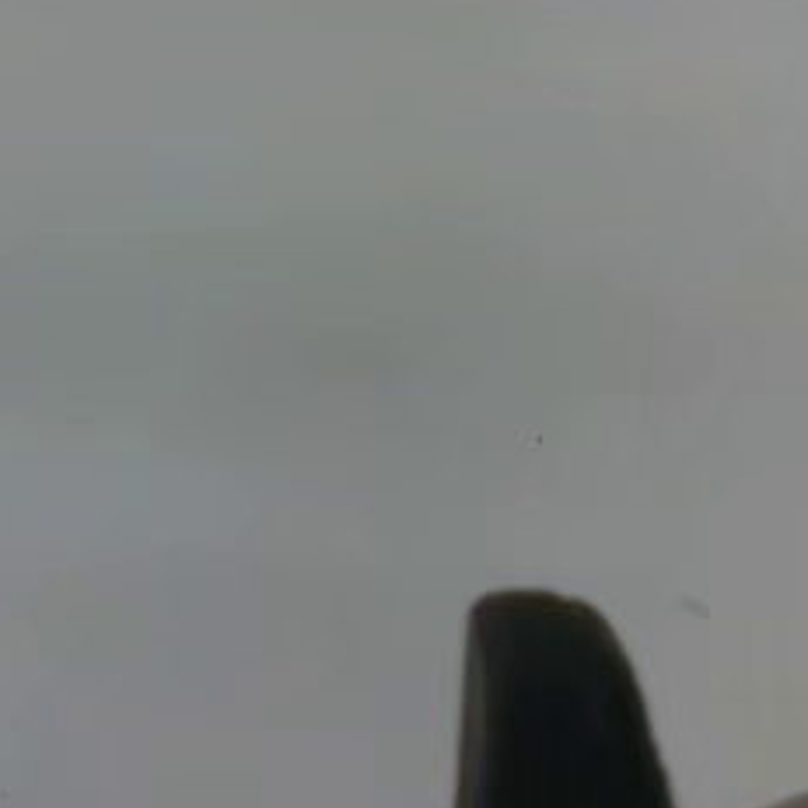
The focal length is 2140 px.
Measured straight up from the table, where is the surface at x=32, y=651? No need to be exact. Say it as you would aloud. Zero millimetres.
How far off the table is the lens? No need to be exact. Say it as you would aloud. Four hundred fifty millimetres.
